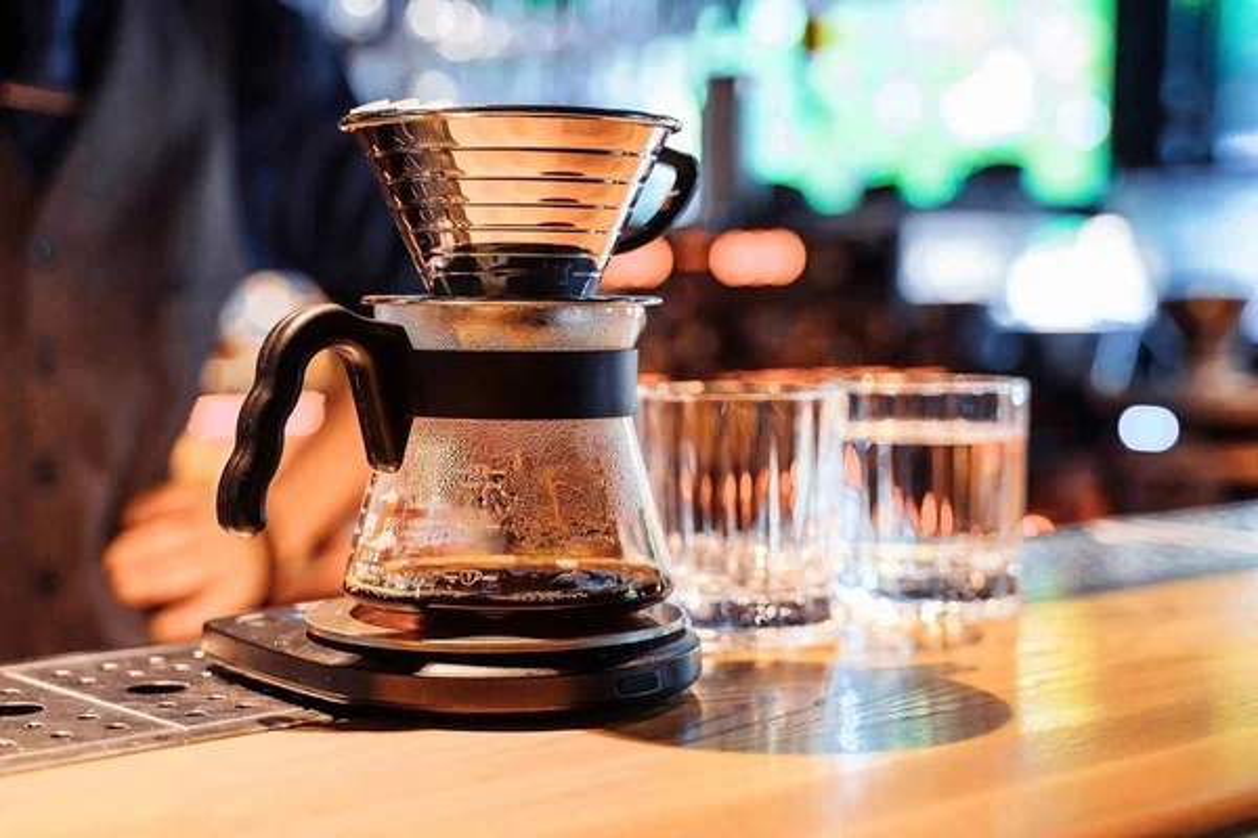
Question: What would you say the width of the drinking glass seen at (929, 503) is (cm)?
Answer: Approx. 8.0 centimeters.

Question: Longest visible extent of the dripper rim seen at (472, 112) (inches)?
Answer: Approx. 4.5 inches.

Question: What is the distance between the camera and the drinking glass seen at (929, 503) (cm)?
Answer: Approx. 109.9 centimeters.

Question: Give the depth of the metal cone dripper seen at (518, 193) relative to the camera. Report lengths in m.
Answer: Approx. 0.898 meters.

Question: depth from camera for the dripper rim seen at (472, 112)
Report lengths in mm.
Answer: Approx. 877 millimeters.

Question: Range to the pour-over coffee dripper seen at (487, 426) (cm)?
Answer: Approx. 90.5 centimeters.

